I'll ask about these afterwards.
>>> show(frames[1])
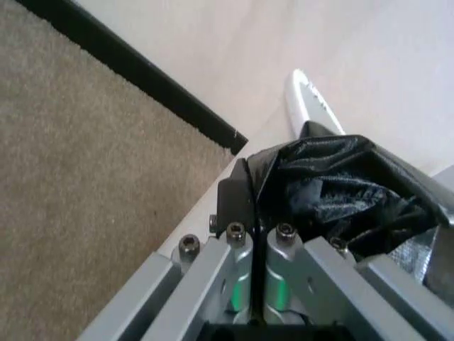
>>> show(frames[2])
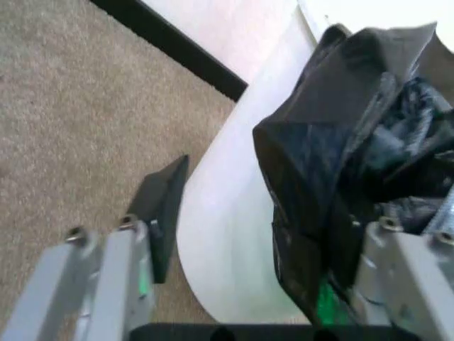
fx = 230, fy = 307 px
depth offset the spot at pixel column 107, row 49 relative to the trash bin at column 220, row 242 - 13.0cm.
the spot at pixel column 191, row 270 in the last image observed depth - 30.7cm.
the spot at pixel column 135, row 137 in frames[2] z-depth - 37.0cm.
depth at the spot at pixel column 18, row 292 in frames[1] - 22.8cm.
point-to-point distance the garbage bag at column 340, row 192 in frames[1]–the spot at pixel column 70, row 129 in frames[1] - 36.3cm.
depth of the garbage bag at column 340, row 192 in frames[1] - 11.1cm.
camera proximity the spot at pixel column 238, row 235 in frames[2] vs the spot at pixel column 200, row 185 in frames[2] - The spot at pixel column 238, row 235 in frames[2].
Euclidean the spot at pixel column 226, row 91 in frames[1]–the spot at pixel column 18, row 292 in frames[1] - 41.3cm.
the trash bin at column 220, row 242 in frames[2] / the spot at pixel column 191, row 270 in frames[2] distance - 6.3cm.
